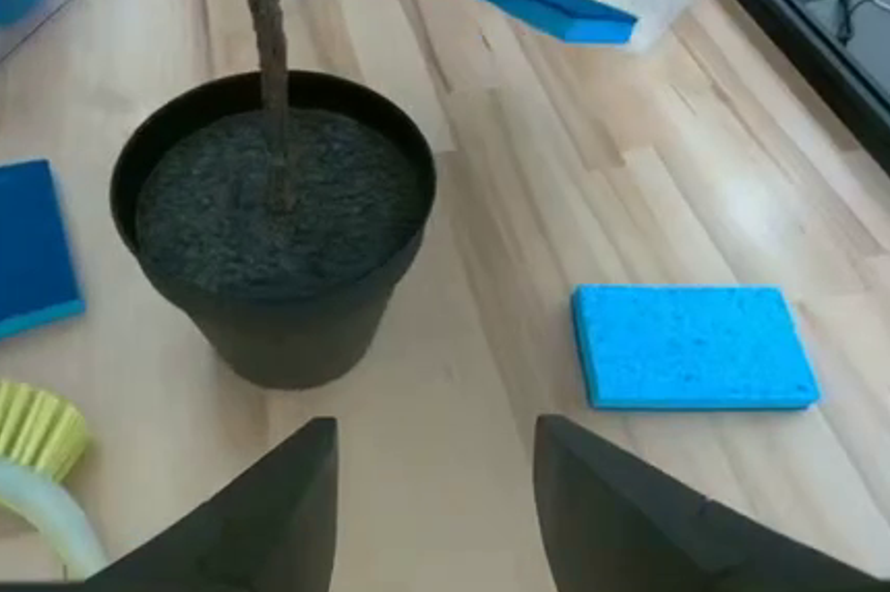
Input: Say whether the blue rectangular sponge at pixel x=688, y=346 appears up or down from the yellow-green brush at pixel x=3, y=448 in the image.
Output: up
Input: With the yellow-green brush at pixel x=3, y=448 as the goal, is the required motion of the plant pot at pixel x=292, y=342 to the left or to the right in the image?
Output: left
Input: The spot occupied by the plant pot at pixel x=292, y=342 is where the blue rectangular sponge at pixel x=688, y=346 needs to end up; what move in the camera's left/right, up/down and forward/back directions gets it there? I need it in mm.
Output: left: 178 mm, up: 3 mm, back: 59 mm
